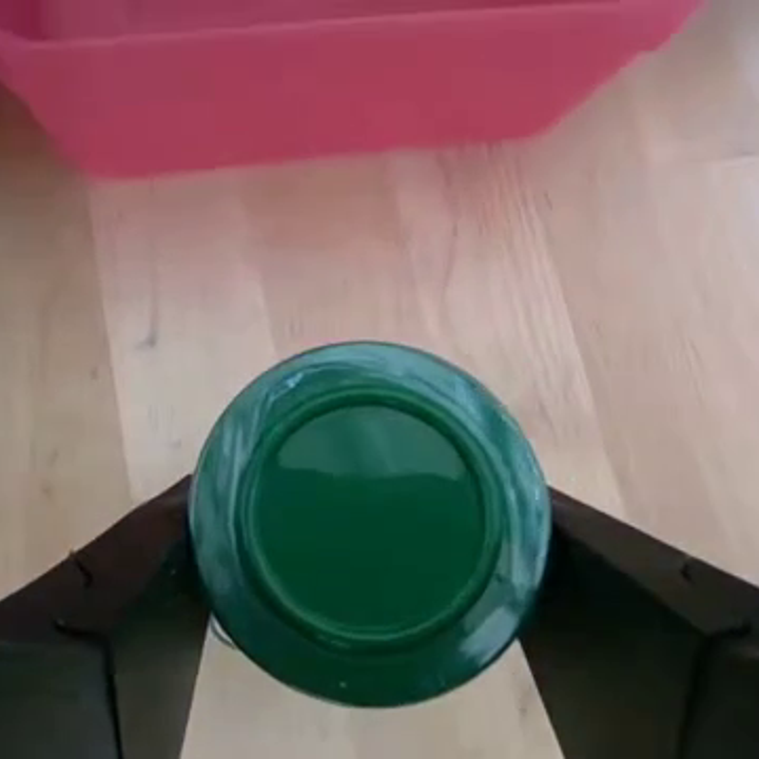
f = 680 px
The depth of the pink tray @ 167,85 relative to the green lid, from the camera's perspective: farther.
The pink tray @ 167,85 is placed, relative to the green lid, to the left in this shot.
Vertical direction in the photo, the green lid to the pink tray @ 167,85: up.
